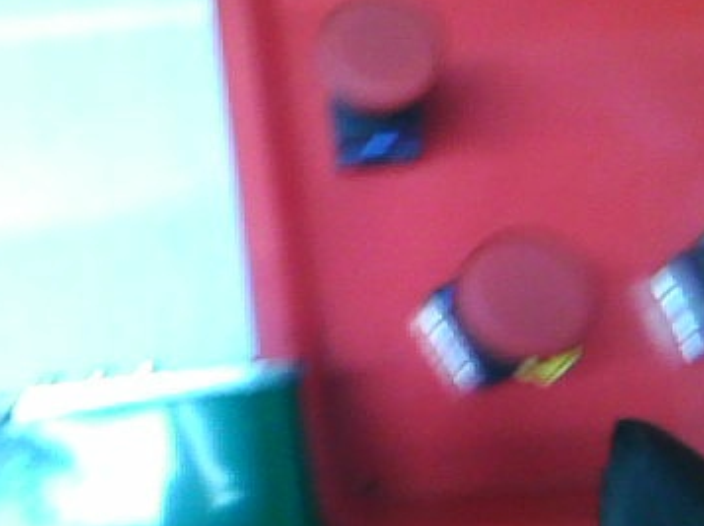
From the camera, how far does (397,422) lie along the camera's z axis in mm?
335

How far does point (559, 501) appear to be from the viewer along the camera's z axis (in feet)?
1.059

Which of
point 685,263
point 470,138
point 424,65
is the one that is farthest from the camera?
point 470,138

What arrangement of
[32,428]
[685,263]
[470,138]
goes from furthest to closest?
[470,138] → [685,263] → [32,428]

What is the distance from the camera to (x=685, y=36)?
0.372 m

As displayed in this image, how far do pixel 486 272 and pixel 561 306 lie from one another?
2.2 cm

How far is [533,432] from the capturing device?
338 millimetres

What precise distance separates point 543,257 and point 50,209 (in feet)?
0.589

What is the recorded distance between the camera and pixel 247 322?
1.122ft

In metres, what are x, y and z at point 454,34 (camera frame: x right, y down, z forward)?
(0.038, -0.086, 0.367)

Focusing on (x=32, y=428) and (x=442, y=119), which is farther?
(x=442, y=119)

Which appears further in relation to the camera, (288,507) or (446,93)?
(446,93)

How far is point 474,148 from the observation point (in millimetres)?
357

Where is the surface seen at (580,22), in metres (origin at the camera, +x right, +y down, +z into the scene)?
(0.085, -0.090, 0.371)

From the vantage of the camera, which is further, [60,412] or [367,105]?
[367,105]

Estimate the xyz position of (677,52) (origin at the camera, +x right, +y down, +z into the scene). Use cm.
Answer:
(11.9, -7.8, 37.1)

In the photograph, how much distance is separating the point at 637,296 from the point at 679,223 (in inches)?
1.21

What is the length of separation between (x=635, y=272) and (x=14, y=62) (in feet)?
0.788

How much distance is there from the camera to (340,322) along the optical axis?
0.341 metres

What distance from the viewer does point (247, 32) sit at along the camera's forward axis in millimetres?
335

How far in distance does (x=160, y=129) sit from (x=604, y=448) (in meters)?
0.192

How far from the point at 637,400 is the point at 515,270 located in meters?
0.098

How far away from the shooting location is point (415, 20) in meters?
0.287
